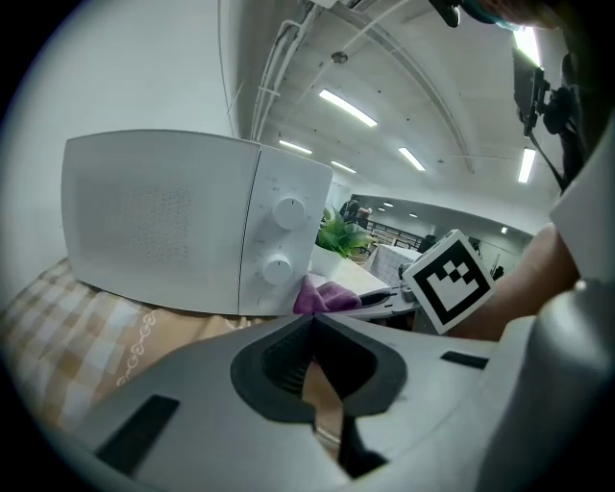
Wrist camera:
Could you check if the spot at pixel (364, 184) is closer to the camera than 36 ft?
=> Yes.
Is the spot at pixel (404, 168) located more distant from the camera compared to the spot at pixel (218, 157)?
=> Yes.
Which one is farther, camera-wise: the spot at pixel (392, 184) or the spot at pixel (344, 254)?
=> The spot at pixel (392, 184).
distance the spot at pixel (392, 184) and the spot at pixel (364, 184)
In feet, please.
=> 3.6 ft.
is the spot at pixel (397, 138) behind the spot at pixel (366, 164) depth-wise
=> No.
